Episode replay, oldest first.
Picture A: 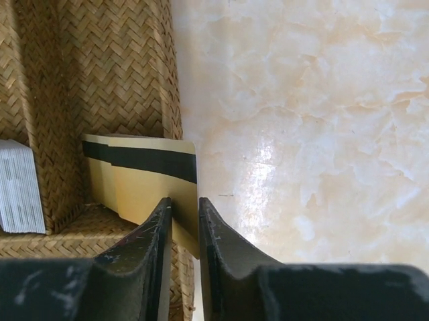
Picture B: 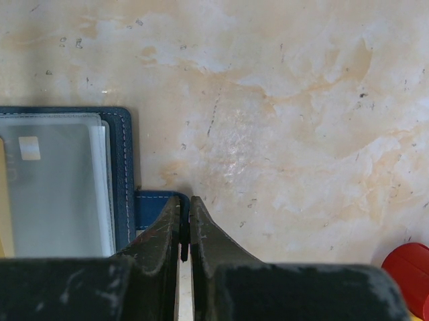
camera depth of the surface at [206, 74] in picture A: 22.3 cm
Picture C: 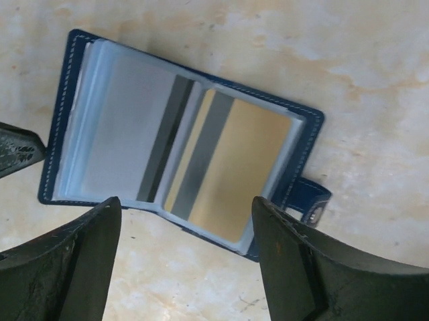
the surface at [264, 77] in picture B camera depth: 14.7 cm
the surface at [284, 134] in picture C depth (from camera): 17.6 cm
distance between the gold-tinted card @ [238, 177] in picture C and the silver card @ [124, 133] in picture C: 7.9 cm
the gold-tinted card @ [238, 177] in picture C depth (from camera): 18.4 cm
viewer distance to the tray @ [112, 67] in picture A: 21.6 cm
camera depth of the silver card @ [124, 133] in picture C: 18.6 cm
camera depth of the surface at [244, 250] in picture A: 8.3 cm
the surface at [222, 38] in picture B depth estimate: 13.8 cm
